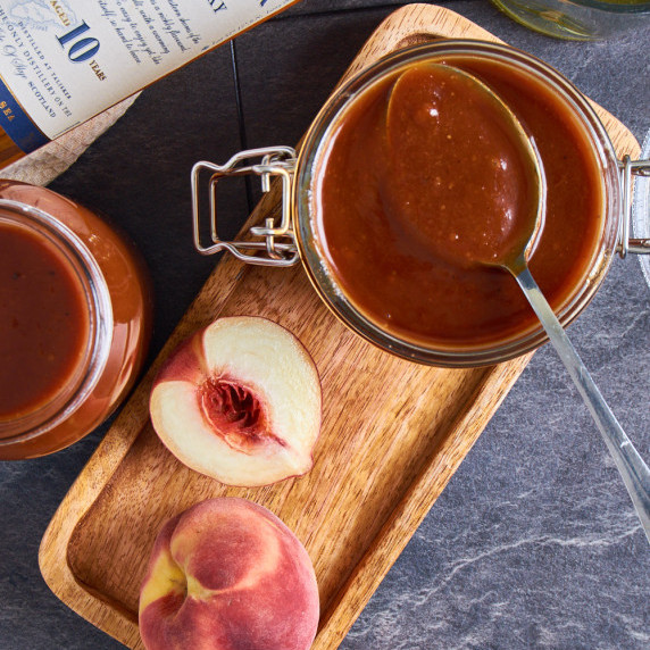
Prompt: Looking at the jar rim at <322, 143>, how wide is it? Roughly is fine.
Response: Approx. 10 cm

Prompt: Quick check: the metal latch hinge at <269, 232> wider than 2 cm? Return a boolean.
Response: True

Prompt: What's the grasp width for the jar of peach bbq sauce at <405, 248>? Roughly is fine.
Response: Approx. 10 cm

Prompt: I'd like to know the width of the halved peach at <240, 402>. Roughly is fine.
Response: Approx. 6 cm

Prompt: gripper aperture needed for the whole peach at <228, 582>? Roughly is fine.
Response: Approx. 6 cm

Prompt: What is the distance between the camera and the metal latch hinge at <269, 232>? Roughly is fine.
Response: Approx. 36 cm

